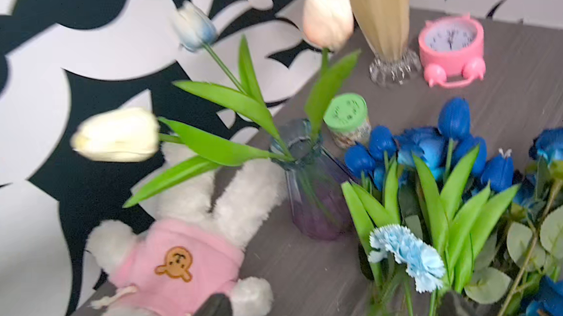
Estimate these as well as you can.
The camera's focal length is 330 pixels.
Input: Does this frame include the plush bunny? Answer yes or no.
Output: Yes.
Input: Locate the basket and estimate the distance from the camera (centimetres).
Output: Not in the image.
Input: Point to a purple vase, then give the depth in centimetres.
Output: x=312, y=198, 35.6 centimeters
